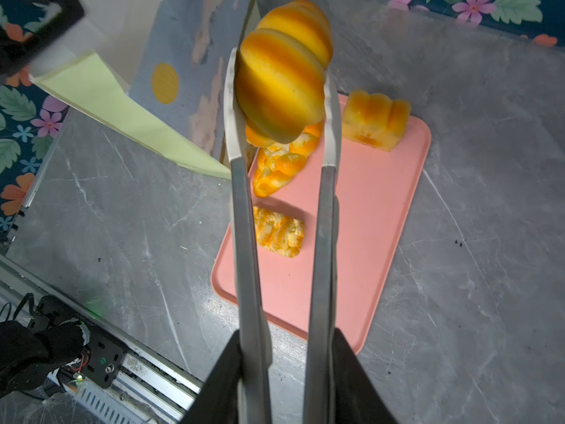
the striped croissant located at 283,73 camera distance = 11.3 centimeters
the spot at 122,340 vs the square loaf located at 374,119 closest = the square loaf located at 374,119
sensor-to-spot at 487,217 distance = 36.8 centimeters
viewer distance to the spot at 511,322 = 34.9 centimeters
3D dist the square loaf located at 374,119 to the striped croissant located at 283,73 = 26.6 centimeters
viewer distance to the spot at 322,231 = 8.9 centimeters
